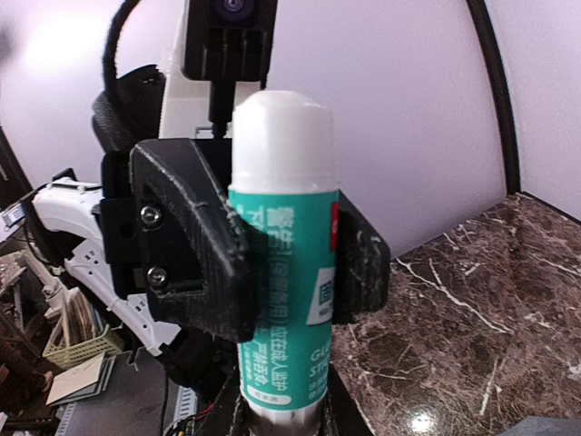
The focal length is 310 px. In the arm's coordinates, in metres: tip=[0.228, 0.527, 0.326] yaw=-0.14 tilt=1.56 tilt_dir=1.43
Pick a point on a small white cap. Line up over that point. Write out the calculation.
Small white cap: pixel (283, 150)
Spot straight below the gripper: (283, 376)
Gap right in the picture ~ 0.027 m
Gap up in the picture ~ -0.005 m, ignoring height (the point only appears above the landing spot because of the viewpoint)
Picture right, in the arm's axes = (cos(yaw), sin(yaw)) = (cos(-0.14), sin(-0.14)) = (0.990, -0.140)
Picture up, in the arm's axes = (-sin(yaw), cos(yaw)) = (0.140, 0.990)
Move = gap right * picture right + gap up * picture up = 0.027 * (0.990, -0.140) + (-0.005) * (0.140, 0.990) = (0.026, -0.009) m
Goal = tip + move = (0.228, 0.527) + (0.026, -0.009) = (0.254, 0.518) m
Length of the move = sqrt(0.026**2 + (-0.009)**2) = 0.028 m
Lined up before the move (within 0.02 m)? 0.028 >= 0.02, so no
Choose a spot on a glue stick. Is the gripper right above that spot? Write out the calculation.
Glue stick: pixel (283, 188)
Spot straight below the gripper: (283, 376)
Gap right in the picture ~ 0.024 m
Gap up in the picture ~ -0.009 m, ignoring height (the point only appears above the landing spot because of the viewpoint)
Picture right, in the arm's axes = (cos(yaw), sin(yaw)) = (cos(-0.14), sin(-0.14)) = (0.990, -0.140)
Picture up, in the arm's axes = (-sin(yaw), cos(yaw)) = (0.140, 0.990)
Move = gap right * picture right + gap up * picture up = 0.024 * (0.990, -0.140) + (-0.009) * (0.140, 0.990) = (0.022, -0.012) m
Goal = tip + move = (0.228, 0.527) + (0.022, -0.012) = (0.250, 0.515) m
Length of the move = sqrt(0.022**2 + (-0.012)**2) = 0.025 m
Lined up (within 0.02 m)? 0.025 >= 0.02, so no
